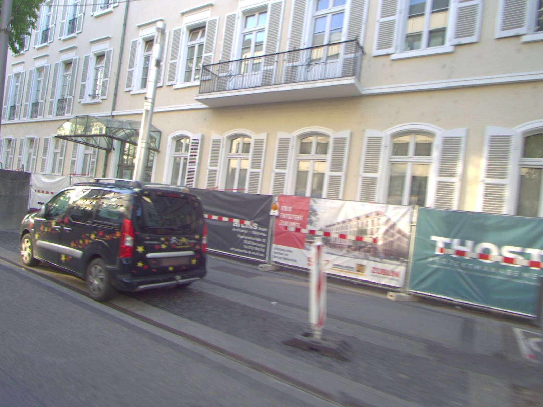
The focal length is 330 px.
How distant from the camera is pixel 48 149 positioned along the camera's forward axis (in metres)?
17.6

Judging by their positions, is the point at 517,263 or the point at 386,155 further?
the point at 386,155

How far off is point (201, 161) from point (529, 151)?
9.17 metres

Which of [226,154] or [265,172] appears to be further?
[226,154]

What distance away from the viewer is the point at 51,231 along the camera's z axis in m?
5.89

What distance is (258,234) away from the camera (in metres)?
9.31

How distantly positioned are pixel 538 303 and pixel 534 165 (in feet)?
13.2

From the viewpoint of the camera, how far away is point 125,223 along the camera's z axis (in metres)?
4.82

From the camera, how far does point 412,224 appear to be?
23.9ft

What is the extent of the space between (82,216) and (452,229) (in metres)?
7.00

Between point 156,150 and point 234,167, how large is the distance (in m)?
3.58

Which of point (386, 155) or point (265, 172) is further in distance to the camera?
point (265, 172)

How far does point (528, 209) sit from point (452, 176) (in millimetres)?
1585

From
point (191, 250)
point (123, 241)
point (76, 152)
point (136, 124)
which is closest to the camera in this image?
point (123, 241)

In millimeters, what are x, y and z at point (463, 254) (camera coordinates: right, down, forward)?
(3890, 987, 6767)

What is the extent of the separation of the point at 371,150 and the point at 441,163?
5.46 ft

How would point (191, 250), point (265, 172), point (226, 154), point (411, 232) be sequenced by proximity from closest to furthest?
point (191, 250), point (411, 232), point (265, 172), point (226, 154)

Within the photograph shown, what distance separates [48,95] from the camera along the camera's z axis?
18.3m

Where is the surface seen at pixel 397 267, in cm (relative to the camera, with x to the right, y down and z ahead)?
(279, 136, 740)

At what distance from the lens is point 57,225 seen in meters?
5.92

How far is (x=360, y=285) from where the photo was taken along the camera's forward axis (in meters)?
8.21

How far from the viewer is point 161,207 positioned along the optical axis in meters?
5.28

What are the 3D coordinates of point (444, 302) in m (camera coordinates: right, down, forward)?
(3.81, 2.11, 7.33)
